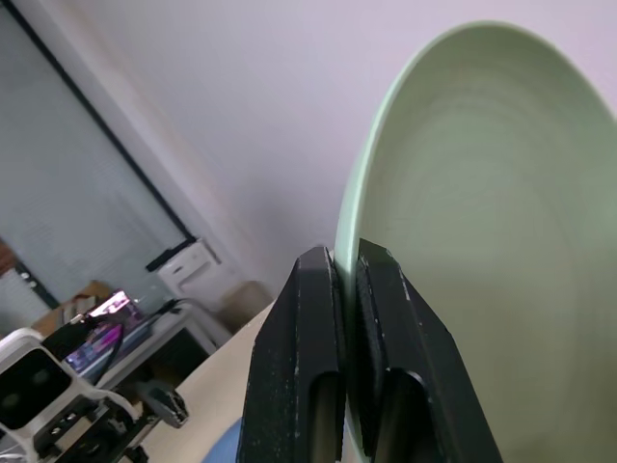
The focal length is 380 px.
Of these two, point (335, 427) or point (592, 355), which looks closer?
point (335, 427)

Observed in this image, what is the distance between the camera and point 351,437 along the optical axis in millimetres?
75

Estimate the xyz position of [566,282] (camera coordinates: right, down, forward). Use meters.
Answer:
(0.116, 0.022, 0.168)

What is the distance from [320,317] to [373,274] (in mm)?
15

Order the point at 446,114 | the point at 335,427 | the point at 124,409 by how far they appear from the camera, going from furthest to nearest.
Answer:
the point at 124,409, the point at 446,114, the point at 335,427

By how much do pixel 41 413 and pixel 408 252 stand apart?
260mm

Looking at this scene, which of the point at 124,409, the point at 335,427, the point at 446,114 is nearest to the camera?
the point at 335,427

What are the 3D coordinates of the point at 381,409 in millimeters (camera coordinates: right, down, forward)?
(13, 30, 64)

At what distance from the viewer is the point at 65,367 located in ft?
0.835

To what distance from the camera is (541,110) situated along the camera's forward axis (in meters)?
0.158

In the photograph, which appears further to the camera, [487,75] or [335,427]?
[487,75]

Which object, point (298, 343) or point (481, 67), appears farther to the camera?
point (481, 67)

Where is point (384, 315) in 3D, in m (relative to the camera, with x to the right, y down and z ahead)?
(0.014, 0.015, 0.067)

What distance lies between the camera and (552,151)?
0.544 ft

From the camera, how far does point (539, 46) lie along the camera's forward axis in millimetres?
139

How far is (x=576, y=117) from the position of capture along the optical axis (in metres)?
0.163

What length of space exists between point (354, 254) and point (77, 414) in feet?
0.856

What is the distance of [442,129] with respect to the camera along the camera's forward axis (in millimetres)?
133

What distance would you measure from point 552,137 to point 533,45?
0.044 m

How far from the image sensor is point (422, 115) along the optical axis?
0.124 metres

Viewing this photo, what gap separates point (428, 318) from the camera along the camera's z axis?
0.068 metres

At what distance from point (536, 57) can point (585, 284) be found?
0.102m
